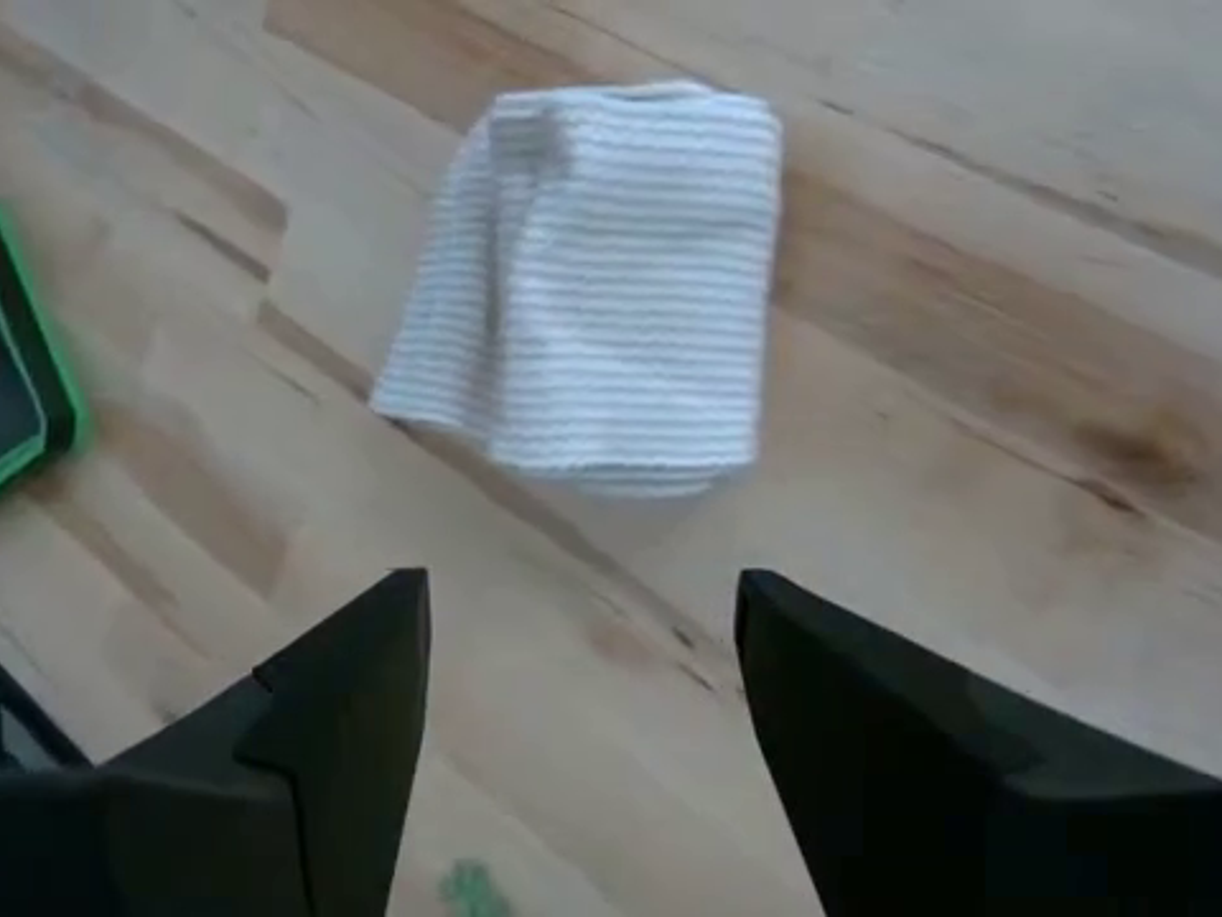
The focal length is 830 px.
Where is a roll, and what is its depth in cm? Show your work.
Pixel: (594, 281)
Endpoints: (559, 477), (597, 84)
Size in pixels = sqrt((597 - 559)^2 + (477 - 84)^2) = 395 px
Real size ≈ 8.2 cm
Depth = focal length * real size / size in pixels = 830 * 8.2 / 395 = 17.2 cm
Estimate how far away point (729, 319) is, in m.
0.181
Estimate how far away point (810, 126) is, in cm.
18.9
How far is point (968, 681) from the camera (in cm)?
7.3
